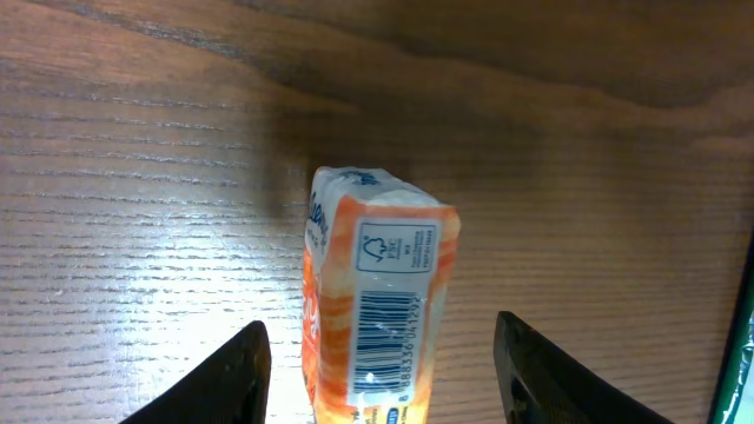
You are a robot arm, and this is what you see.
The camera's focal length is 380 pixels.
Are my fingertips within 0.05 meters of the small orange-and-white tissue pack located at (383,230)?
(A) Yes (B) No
(A)
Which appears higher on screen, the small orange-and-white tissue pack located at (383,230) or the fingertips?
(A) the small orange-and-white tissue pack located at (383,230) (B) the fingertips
(A)
